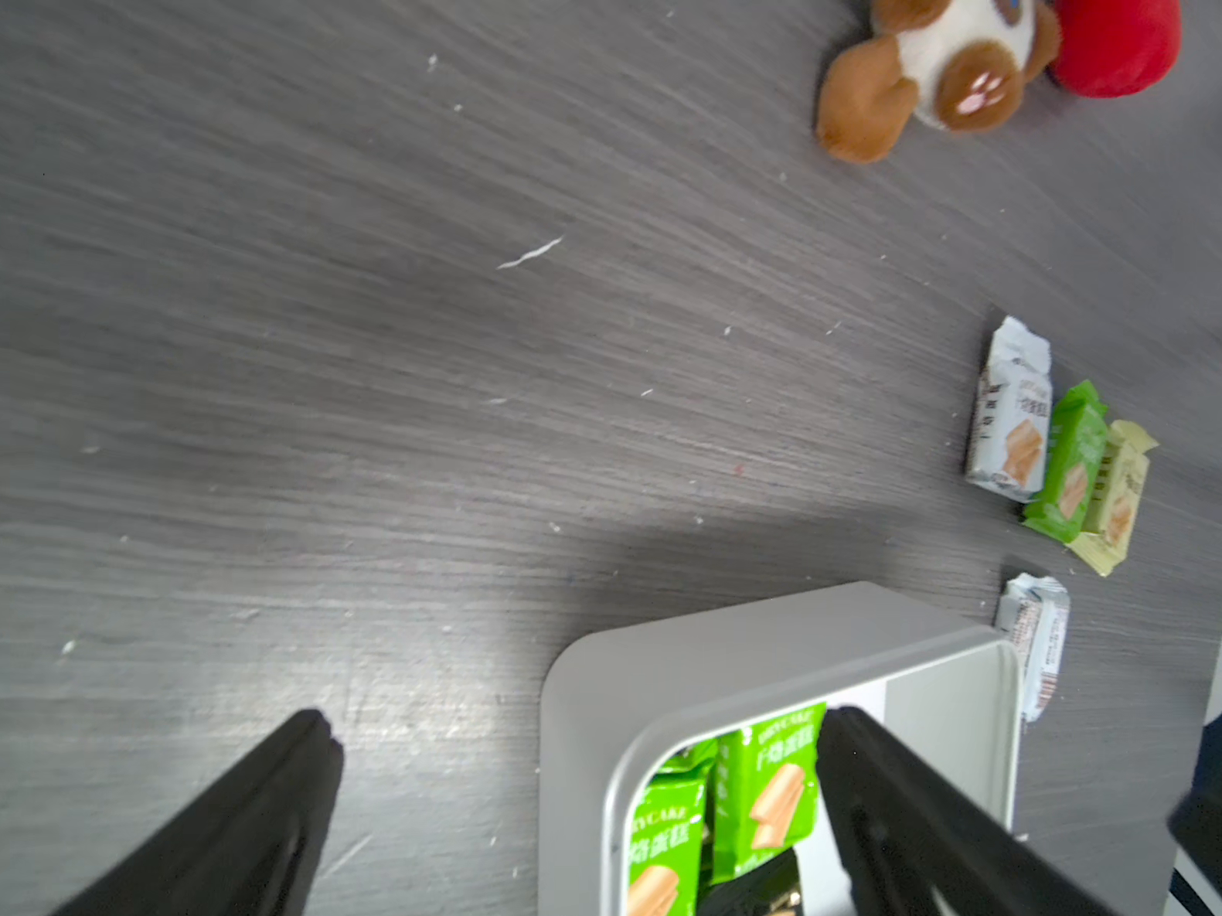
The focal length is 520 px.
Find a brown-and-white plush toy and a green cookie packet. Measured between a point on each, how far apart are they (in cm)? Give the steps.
Brown-and-white plush toy: at (948, 59), depth ≈ 19.9 cm
Green cookie packet: at (1077, 427), depth ≈ 28.7 cm
Gap across the image ≈ 18.8 cm
Depth gap = 28.7 - 19.9 = 8.8 cm
Straight-line distance = √(gap across the image² + depth gap²) = √(18.8² + 8.8²) = 20.8 cm
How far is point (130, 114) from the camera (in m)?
0.125
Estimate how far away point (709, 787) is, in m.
0.178
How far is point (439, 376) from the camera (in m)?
0.160
